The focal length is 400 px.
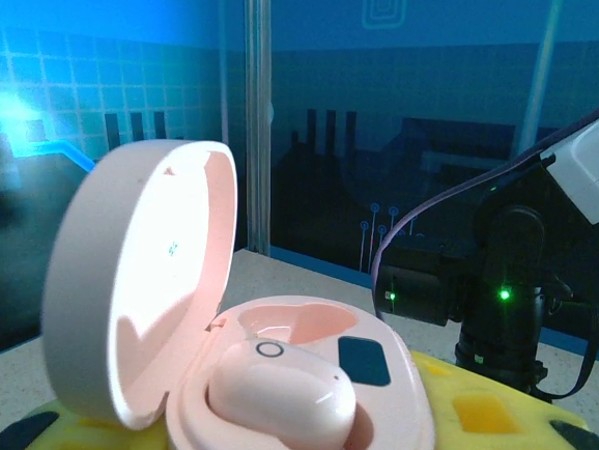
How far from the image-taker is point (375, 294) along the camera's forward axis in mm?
345

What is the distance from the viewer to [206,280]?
0.303 feet

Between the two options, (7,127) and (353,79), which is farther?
(353,79)

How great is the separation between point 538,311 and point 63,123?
1.984ft

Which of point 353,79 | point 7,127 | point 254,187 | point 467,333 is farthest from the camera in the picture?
point 254,187

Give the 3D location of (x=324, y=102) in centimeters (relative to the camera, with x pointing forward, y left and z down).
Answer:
(76.1, -4.8, -23.1)

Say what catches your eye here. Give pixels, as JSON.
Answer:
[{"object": "pink charging case", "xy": [130, 290]}]

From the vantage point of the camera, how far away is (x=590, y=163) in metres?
0.246

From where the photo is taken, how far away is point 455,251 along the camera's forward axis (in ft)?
1.055

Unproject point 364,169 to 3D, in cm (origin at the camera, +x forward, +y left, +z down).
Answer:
(74.9, -12.0, -10.2)

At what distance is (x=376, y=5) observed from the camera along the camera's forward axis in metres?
0.661

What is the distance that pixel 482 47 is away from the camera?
58.9 cm

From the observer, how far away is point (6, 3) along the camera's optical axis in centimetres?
47.8

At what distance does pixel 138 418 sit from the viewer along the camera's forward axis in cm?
5.4

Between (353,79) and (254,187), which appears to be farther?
(254,187)

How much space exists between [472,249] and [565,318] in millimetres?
414

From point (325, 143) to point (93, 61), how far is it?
16.23 inches

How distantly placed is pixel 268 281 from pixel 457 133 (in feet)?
1.338
